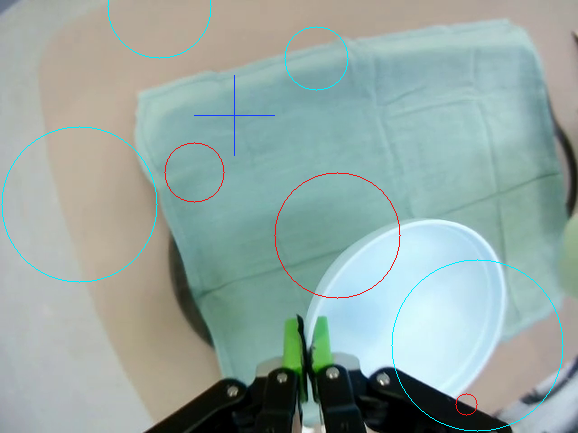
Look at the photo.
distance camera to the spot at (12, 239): 259 millimetres
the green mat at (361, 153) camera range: 264 millimetres
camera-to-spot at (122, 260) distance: 269 millimetres
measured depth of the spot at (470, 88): 263 millimetres
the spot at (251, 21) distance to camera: 251 millimetres
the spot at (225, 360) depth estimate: 263 millimetres
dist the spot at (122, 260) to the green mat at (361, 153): 230 millimetres
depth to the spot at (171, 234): 243 millimetres
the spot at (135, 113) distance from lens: 254 millimetres
